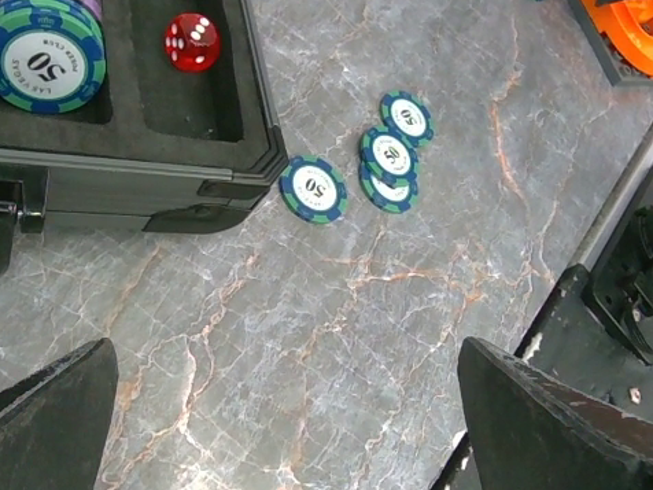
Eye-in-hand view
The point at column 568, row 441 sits 9cm from the camera.
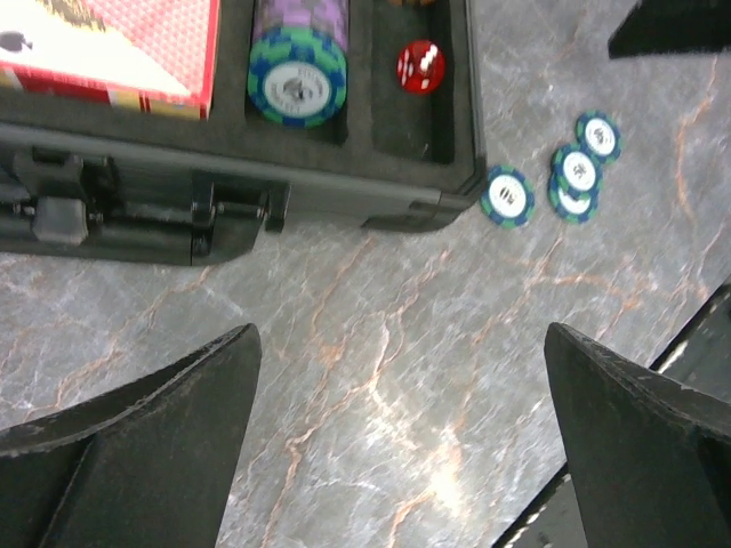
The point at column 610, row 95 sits 35cm from the camera.
